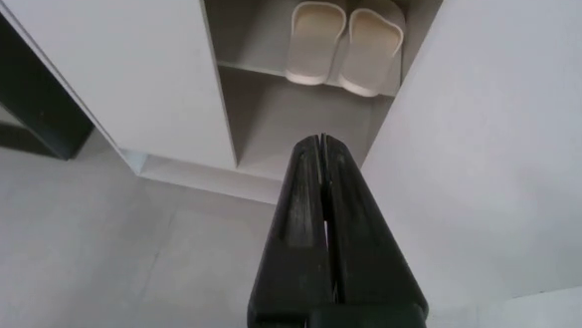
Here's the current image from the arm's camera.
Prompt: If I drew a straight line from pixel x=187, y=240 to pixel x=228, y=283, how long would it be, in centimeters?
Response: approx. 14.9 cm

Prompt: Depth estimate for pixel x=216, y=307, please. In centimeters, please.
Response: approx. 75.1 cm

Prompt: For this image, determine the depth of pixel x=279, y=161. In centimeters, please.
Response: approx. 74.7 cm

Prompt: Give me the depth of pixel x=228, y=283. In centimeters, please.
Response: approx. 77.2 cm

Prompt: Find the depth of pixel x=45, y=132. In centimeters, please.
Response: approx. 79.5 cm

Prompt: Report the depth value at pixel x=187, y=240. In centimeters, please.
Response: approx. 81.4 cm

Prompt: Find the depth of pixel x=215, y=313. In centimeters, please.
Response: approx. 74.6 cm

